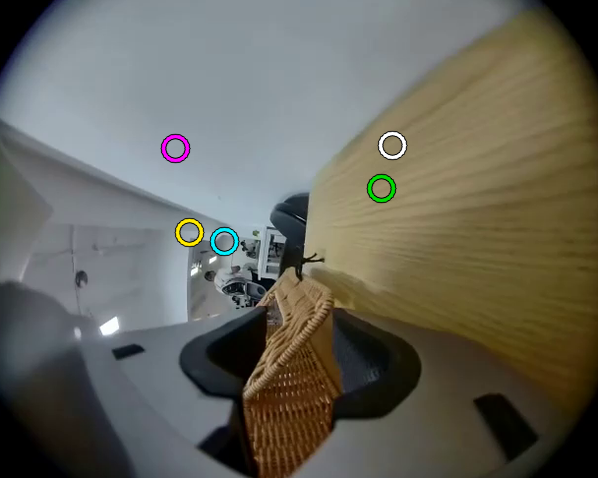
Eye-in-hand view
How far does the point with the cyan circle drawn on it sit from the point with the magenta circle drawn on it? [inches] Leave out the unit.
260.6
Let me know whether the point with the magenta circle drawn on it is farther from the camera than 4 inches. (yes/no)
Yes
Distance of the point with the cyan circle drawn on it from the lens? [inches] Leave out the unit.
238.5
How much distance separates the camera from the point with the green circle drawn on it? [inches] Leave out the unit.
3.8
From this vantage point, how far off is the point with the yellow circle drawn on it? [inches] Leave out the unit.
94.2
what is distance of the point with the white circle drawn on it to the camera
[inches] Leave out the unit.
3.3
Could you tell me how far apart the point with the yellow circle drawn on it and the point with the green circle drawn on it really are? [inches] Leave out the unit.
122.4
